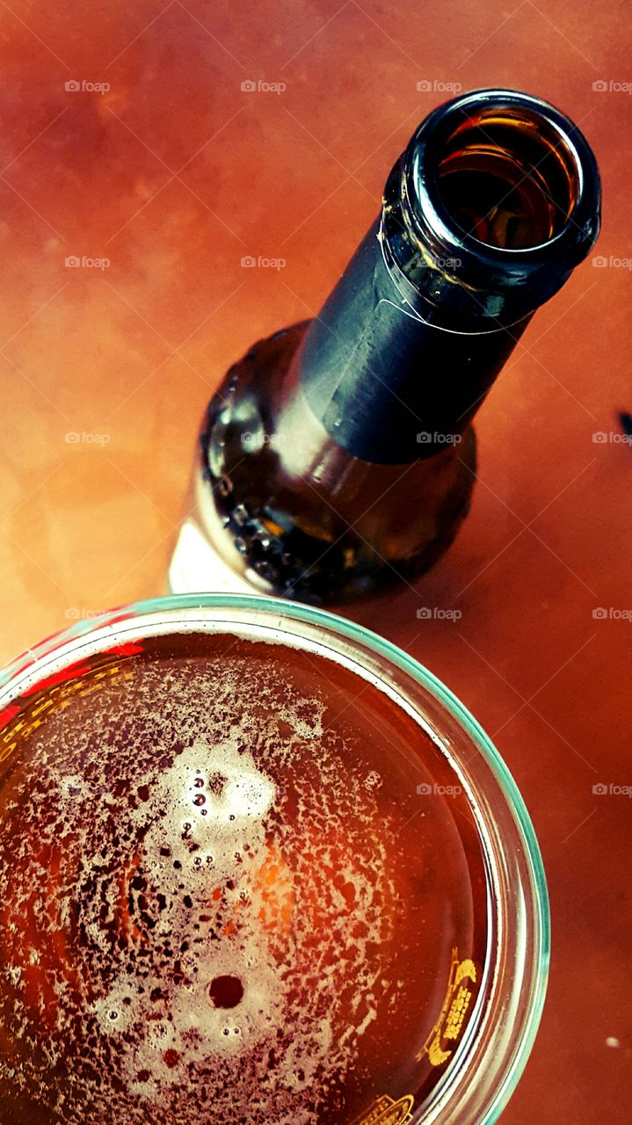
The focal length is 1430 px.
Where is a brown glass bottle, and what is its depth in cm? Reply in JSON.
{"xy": [395, 360], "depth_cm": 20.1}
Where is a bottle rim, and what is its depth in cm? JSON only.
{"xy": [457, 251], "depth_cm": 18.2}
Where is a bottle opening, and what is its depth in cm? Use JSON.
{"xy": [507, 179], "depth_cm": 20.3}
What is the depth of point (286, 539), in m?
0.266
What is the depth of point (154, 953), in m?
0.221
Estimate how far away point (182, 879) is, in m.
0.223
